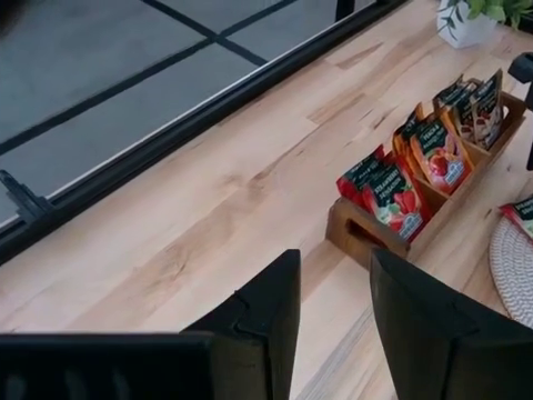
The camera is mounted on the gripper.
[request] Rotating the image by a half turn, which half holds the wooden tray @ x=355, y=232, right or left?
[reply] left
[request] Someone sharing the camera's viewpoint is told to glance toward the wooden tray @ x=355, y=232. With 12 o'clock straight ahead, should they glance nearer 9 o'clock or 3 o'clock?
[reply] 3 o'clock
